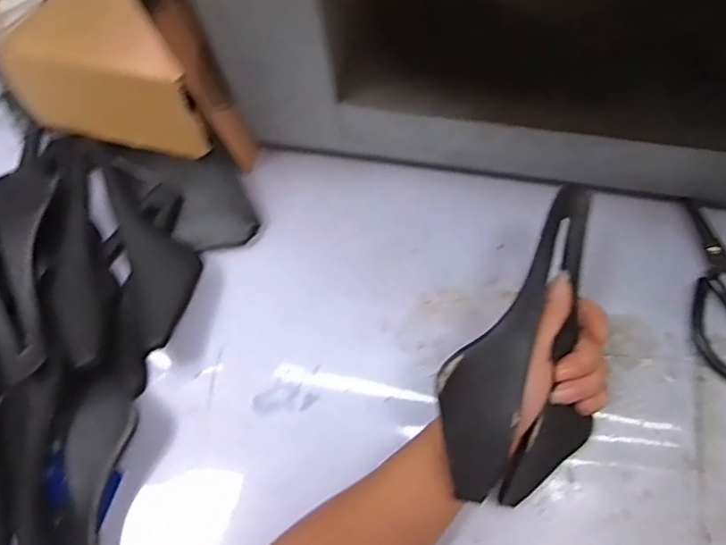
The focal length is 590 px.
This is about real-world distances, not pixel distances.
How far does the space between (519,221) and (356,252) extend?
0.498ft

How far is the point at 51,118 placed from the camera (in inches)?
22.52

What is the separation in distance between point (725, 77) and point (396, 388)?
370 millimetres

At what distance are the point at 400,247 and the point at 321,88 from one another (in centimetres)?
15.4

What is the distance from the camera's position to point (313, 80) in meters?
0.480

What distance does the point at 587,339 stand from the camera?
16.71 inches

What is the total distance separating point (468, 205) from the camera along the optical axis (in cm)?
54.5

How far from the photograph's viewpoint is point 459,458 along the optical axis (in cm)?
38.2

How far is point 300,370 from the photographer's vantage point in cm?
50.2

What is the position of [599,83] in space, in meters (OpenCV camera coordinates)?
(0.201, -0.160, 0.493)

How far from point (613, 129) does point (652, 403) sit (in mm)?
224

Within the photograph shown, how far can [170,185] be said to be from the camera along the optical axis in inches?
21.77

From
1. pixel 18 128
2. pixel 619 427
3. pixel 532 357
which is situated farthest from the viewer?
pixel 18 128

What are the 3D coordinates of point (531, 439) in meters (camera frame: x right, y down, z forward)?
(0.120, 0.119, 0.416)

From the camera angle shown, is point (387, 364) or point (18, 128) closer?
point (387, 364)

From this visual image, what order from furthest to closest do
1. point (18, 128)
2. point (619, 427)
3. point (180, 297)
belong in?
point (18, 128) → point (180, 297) → point (619, 427)

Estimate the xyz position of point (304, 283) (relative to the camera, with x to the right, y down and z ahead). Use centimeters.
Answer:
(-5.3, 1.0, 53.1)

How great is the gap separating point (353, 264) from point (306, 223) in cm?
5.7

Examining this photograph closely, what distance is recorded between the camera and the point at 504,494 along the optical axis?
0.426 m

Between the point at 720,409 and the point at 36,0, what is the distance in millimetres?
738

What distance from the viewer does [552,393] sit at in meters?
0.422

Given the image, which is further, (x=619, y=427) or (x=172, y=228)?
(x=172, y=228)

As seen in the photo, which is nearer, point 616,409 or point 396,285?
point 616,409
